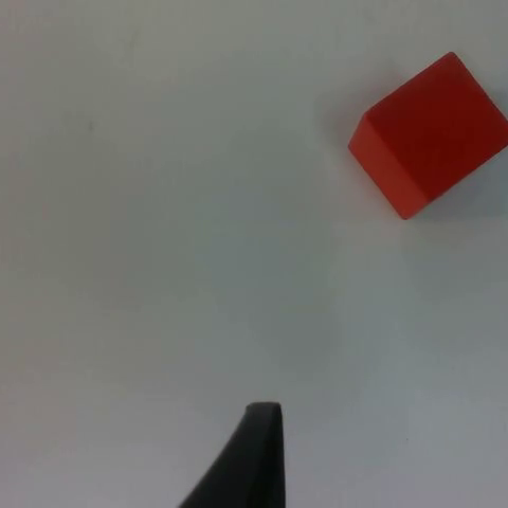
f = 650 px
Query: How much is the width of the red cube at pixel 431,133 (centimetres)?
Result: 6.5 cm
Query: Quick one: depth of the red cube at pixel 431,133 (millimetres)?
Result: 282 mm
